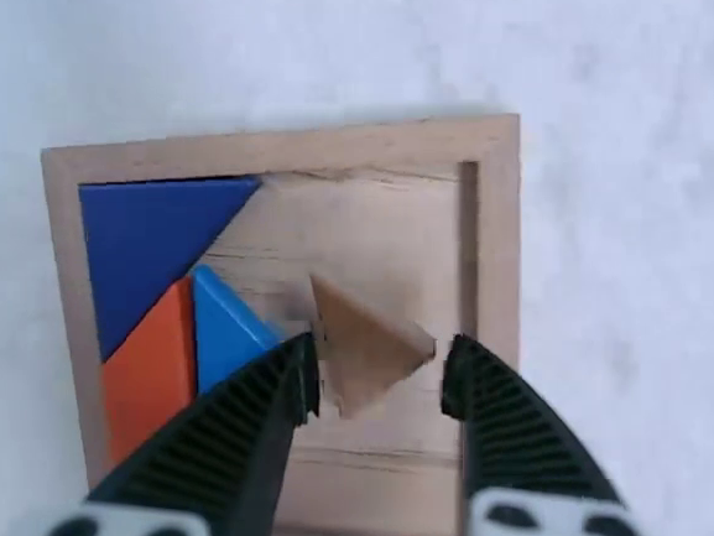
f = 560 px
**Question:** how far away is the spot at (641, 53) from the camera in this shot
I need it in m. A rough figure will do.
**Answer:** 0.12

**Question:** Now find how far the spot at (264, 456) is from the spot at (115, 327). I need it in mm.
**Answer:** 80

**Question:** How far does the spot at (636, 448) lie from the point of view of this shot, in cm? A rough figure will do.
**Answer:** 15

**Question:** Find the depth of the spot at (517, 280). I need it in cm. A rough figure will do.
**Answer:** 14

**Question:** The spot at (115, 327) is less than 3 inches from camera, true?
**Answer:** no

